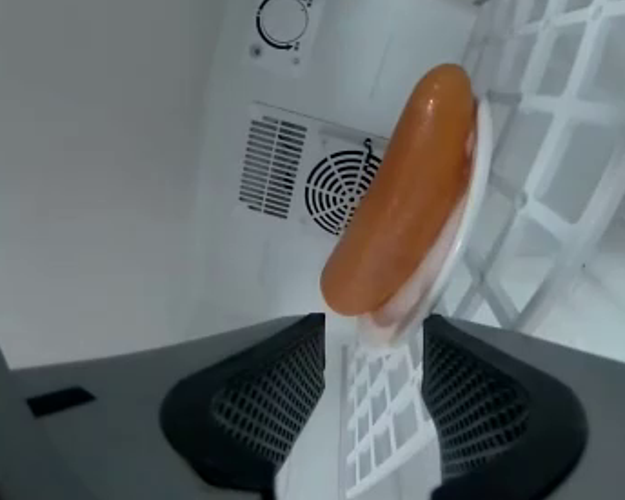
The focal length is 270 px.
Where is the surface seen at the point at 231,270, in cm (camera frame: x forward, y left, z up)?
(25.7, 7.4, -1.9)

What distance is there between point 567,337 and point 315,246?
0.270 m

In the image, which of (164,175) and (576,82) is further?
(164,175)

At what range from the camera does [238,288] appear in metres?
0.267

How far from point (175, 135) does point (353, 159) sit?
0.393 ft

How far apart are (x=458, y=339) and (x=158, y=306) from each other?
0.196m

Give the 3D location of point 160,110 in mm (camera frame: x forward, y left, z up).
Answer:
(135, 88, 72)

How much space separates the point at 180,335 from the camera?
9.38 inches

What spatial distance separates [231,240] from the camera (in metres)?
0.242

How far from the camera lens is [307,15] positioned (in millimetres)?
138

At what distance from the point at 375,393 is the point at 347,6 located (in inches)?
10.70

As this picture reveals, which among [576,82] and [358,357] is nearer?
[576,82]

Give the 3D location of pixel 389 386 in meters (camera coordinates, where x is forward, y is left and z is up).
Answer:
(0.178, -0.048, -0.094)

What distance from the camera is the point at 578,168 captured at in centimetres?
14.9

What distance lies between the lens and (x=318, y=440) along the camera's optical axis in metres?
0.211

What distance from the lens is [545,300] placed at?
0.063m

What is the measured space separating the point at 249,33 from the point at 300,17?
0.036 meters

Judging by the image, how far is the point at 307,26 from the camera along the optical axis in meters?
0.142

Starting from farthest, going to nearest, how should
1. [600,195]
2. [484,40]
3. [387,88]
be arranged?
[387,88]
[484,40]
[600,195]

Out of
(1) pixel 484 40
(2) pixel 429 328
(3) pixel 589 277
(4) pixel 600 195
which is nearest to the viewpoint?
(4) pixel 600 195

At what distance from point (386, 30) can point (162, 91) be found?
0.141 metres

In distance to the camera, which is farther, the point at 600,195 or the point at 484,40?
the point at 484,40

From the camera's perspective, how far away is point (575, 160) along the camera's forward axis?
147 millimetres
